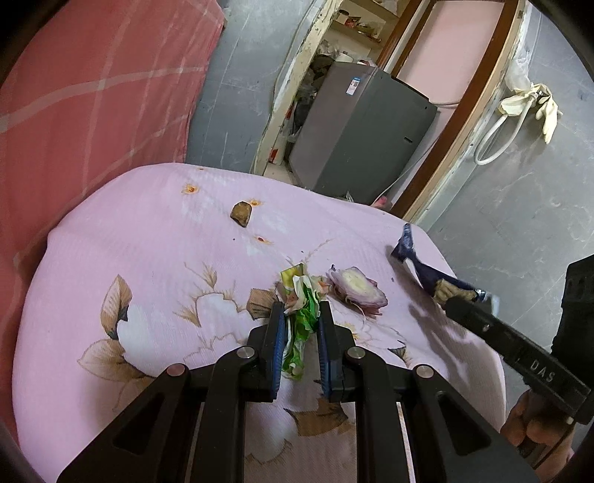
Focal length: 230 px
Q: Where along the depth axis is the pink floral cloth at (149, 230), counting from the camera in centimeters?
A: Approx. 13.2cm.
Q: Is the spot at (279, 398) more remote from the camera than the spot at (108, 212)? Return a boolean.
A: False
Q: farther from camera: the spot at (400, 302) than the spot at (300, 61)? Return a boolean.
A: False
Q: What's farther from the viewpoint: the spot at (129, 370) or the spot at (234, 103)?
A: The spot at (234, 103).
